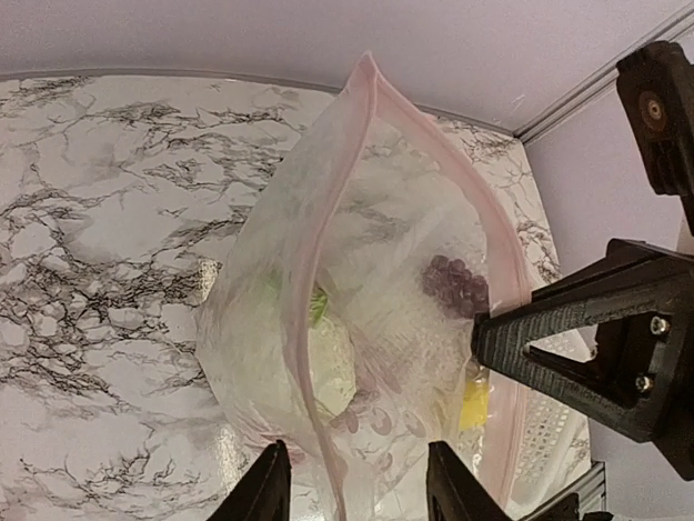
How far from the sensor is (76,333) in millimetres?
312

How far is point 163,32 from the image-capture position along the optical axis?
15.64 inches

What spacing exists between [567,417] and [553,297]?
1.432 feet

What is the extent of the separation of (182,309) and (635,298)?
38.3 centimetres

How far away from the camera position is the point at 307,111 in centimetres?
51.5

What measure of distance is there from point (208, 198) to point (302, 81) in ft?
0.83

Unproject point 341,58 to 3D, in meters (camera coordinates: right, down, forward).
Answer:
(-0.009, -0.303, 0.509)

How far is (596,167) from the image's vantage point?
60.7 cm

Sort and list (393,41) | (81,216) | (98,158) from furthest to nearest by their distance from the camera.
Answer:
(393,41), (98,158), (81,216)

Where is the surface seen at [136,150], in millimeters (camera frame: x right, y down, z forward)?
(-257, -134, 395)

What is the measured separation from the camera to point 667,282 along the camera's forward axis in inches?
3.47

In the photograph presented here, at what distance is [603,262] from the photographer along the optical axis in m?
0.12

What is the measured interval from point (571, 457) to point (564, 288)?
631 millimetres

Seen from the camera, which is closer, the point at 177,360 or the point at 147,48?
the point at 177,360

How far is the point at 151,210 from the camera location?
384 mm

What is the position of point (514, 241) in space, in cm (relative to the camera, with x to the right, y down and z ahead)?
(5.7, -0.6, 11.8)

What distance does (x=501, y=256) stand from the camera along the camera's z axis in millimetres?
120

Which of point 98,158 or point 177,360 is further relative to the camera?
point 98,158

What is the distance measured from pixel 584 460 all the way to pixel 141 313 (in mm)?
763

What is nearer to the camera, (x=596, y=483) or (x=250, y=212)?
(x=250, y=212)

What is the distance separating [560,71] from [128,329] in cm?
77.9

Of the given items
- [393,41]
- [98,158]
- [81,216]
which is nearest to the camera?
[81,216]

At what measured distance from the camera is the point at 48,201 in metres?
0.33
